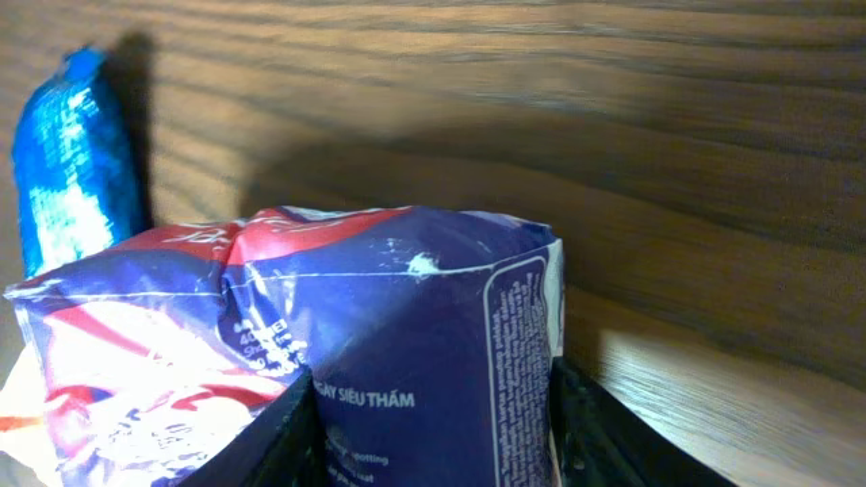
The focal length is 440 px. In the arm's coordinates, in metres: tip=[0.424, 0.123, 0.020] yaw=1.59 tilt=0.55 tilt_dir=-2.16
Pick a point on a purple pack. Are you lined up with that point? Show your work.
Purple pack: at (401, 298)
Spot straight below the gripper: (428, 402)
Offset right in the image ≈ 0.005 m (measured parallel to the ground, though from here the point appears left of the landing spot)
Offset up in the image ≈ 0.028 m
Image right, in the arm's axes = (cos(yaw), sin(yaw)) = (cos(1.59), sin(1.59)) = (-0.019, 1.000)
Image up, in the arm's axes = (-sin(yaw), cos(yaw)) = (-1.000, -0.019)
Move = offset right · image right + offset up · image up = 0.005 · (-0.019, 1.000) + 0.028 · (-1.000, -0.019) = (-0.028, 0.004) m
Goal = tip + move = (0.424, 0.123) + (-0.028, 0.004) = (0.396, 0.127) m
Length of the move = √((-0.028)² + 0.004²) = 0.028 m
Lined up (within 0.02 m)? 0.028 ≥ 0.02, so no
